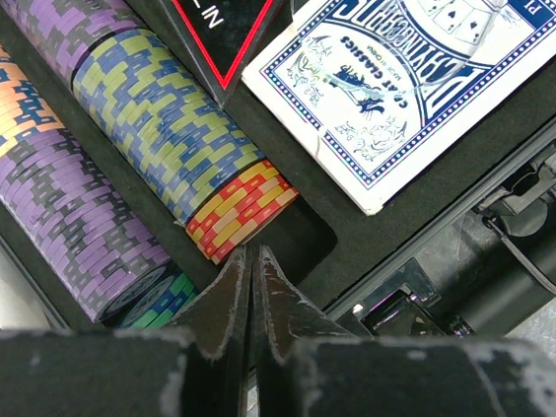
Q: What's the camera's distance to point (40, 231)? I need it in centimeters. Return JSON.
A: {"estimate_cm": 14.9}
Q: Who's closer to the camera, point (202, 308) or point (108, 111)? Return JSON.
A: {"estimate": "point (202, 308)"}
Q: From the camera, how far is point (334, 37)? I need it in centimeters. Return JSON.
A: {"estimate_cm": 13.8}
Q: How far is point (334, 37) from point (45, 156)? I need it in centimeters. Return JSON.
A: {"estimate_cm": 11.1}
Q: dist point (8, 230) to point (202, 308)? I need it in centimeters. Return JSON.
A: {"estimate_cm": 12.4}
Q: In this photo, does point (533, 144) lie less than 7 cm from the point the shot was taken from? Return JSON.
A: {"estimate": false}
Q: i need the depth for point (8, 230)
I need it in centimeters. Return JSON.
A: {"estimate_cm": 16.9}
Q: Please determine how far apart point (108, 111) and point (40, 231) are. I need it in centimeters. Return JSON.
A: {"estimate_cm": 5.0}
